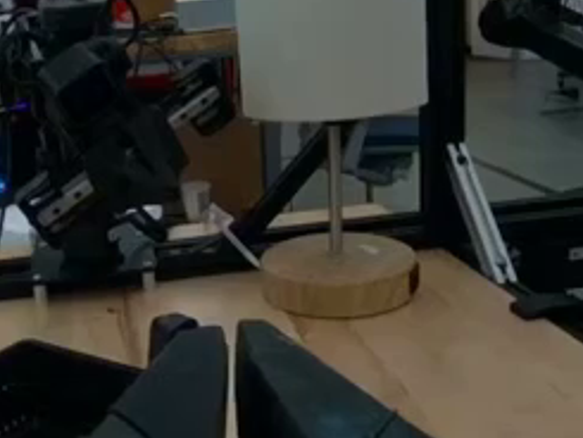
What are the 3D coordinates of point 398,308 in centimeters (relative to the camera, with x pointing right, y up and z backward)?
(9.3, -8.1, -72.1)

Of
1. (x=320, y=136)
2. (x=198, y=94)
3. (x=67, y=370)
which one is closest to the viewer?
(x=67, y=370)

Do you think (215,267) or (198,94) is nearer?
(198,94)

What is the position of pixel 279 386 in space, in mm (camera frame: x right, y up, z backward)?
(-2, -18, -83)

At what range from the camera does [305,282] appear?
0.699m

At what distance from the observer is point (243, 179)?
2.491 meters

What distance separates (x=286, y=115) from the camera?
0.650m

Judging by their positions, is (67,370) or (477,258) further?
(477,258)

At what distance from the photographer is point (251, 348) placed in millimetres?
95

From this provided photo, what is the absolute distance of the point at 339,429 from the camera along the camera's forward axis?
7.4 cm

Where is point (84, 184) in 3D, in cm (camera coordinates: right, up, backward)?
(-15.9, 2.7, -57.4)

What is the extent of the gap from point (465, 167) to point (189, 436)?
79.6cm

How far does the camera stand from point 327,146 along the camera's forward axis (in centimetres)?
78.8

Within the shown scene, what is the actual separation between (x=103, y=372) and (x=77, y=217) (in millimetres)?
138

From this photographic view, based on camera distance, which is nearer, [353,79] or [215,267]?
[353,79]

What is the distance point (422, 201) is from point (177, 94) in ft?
1.206

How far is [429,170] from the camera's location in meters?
0.854

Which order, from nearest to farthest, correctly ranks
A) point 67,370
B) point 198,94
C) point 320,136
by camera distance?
point 67,370
point 198,94
point 320,136

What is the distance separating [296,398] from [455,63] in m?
0.766

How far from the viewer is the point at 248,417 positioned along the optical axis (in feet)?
0.309

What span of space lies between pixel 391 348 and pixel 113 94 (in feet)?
0.980

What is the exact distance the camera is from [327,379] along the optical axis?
3.37 inches

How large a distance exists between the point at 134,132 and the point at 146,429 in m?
0.513
